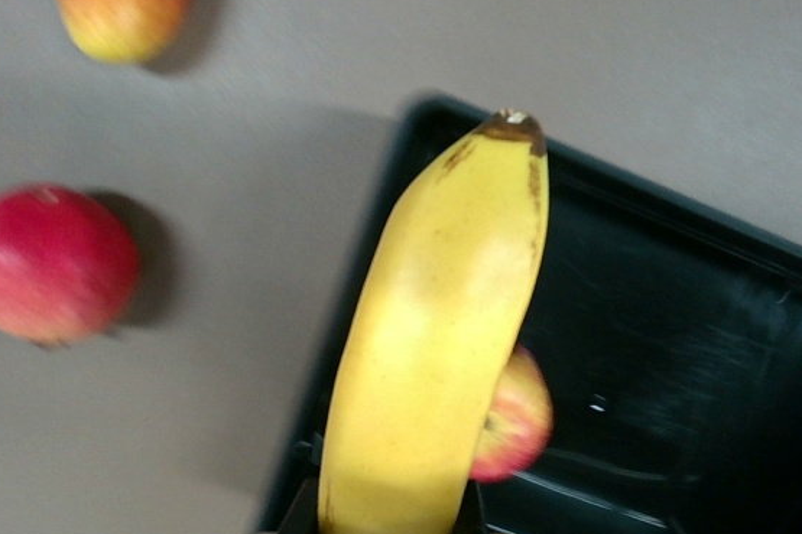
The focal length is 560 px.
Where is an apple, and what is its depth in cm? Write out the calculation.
Location: (523, 426)
Endpoints: (500, 479), (538, 366)
Apparent size = √((538 − 500)² + (479 − 366)²) = 119 px
Real size ≈ 6.1 cm
Distance from the camera = focal length × real size / apparent size = 560 × 6.1 / 119 = 28.7 cm
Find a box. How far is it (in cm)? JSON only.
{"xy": [710, 342], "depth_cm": 32.4}
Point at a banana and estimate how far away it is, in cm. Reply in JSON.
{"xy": [421, 386], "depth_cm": 12.2}
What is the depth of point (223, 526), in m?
0.39
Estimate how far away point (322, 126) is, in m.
0.30
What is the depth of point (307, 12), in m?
0.28
